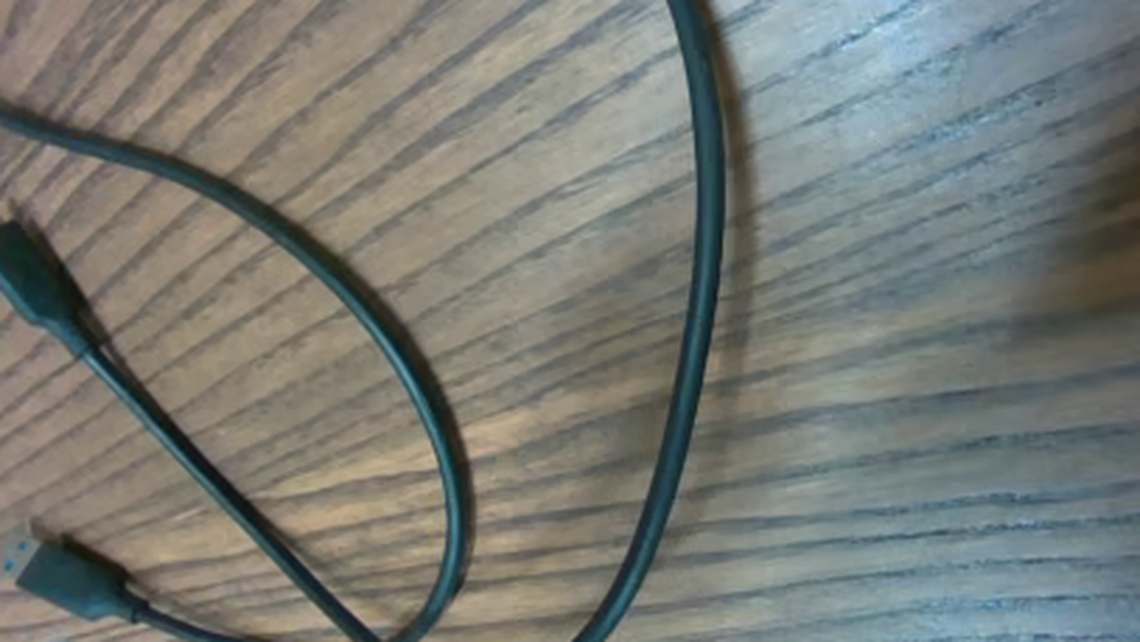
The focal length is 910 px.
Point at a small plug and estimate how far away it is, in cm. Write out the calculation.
Pixel: (57, 570)
Edge pixels: (13, 549), (135, 607)
Size in the image = √((135 - 13)² + (607 - 549)²) = 135 px
Actual size ≈ 3.8 cm
Distance = focal length × actual size / size in the image = 910 × 3.8 / 135 = 25.6 cm
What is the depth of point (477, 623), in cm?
19.5
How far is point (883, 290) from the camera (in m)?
0.136
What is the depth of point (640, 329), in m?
0.155
